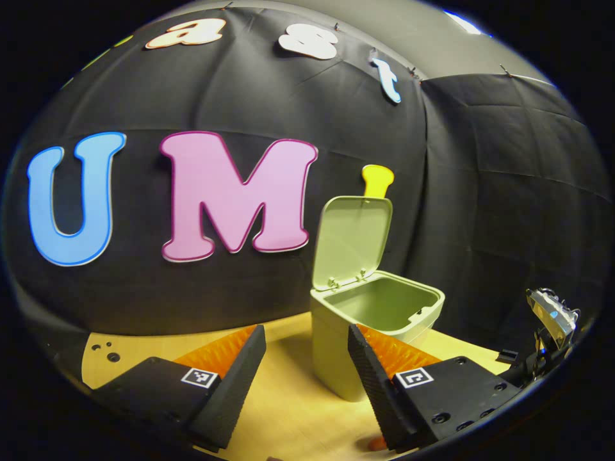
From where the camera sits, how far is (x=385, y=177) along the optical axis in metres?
0.619

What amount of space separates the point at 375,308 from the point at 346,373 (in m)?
0.204

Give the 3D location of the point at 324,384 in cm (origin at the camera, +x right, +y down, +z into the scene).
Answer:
(4.0, 38.9, 33.4)

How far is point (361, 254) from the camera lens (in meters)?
0.403

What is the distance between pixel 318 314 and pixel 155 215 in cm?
37.1

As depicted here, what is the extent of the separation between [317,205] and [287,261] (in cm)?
17.9

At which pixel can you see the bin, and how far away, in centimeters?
(342, 345), 26.4 centimeters

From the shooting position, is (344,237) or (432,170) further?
(432,170)

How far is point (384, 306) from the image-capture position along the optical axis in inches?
16.34

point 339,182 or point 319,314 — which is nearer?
point 319,314

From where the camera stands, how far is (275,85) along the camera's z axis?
14.56 inches

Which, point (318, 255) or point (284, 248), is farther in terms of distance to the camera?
point (284, 248)

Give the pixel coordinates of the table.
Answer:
(285, 410)

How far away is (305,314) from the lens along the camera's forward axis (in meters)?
0.629

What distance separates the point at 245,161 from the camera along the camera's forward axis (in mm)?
394

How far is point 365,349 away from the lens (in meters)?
0.099

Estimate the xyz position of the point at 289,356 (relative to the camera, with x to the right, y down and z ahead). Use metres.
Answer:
(-0.044, 0.366, 0.431)

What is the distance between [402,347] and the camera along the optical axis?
3.79 inches

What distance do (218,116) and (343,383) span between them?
642 millimetres
